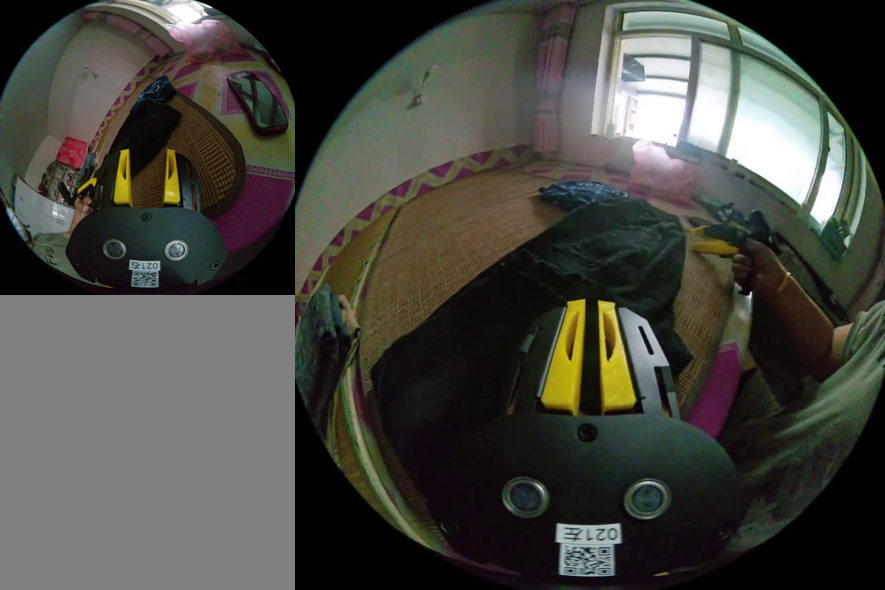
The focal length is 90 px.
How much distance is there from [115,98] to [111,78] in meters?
0.637

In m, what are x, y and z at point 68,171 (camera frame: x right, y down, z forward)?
(-3.709, 1.060, 3.119)

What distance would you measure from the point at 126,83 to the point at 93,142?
3.001 metres

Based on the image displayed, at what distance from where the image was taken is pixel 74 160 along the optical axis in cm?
312.9

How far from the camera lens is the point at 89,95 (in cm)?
210.7

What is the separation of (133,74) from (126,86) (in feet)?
1.246

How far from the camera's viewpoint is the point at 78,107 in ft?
7.542

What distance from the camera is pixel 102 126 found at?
10.081ft

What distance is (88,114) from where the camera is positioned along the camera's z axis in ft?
8.585

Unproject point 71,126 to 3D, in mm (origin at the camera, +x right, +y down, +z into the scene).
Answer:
(-3145, -948, 2864)

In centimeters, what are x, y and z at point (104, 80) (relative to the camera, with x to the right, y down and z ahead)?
(-117.4, -194.4, 185.9)

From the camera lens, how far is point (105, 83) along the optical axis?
1939 mm

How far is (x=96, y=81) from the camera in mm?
1817

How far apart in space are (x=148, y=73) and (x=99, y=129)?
8.796ft

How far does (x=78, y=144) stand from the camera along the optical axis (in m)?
3.434

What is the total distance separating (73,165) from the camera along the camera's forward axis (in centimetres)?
302.8
